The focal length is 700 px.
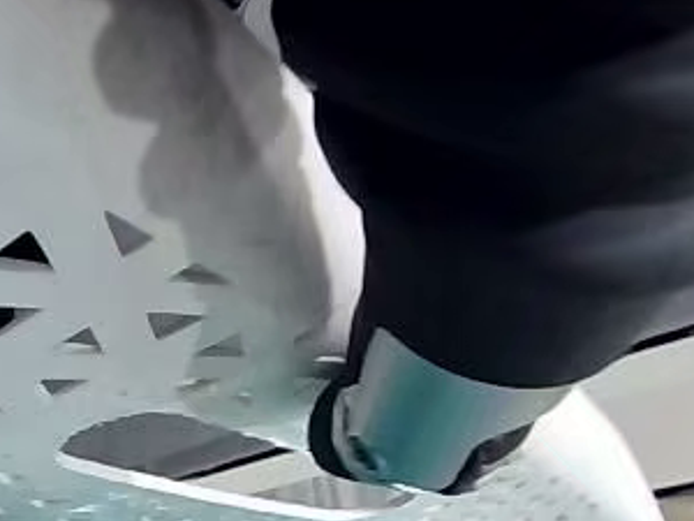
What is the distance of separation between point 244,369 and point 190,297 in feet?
0.066

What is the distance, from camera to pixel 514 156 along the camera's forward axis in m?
0.065

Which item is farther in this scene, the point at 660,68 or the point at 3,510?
the point at 3,510

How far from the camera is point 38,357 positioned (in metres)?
0.097

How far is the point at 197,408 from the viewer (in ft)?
0.377

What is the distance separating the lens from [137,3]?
0.065 meters

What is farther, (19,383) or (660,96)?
(19,383)

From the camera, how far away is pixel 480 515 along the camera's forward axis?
0.211 metres

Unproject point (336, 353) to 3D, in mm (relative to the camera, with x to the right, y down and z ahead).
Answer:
(-2, 15, 115)

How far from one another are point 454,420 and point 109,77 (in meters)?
0.063

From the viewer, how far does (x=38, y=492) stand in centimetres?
13.5

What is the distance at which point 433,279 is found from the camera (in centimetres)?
8.0

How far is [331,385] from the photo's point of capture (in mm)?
115

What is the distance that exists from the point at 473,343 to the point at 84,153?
4.9cm

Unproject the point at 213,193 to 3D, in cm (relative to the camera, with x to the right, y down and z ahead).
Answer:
(-1.6, -0.8, 8.5)

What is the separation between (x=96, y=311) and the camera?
0.092 metres

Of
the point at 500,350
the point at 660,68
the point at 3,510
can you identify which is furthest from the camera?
the point at 3,510

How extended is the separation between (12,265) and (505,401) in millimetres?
64

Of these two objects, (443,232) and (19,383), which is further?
(19,383)

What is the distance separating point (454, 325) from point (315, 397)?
0.043 m

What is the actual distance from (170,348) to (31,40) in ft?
0.176

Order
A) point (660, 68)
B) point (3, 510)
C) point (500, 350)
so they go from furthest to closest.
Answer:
point (3, 510), point (500, 350), point (660, 68)

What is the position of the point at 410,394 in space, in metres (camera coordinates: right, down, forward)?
(0.008, 0.018, 0.097)
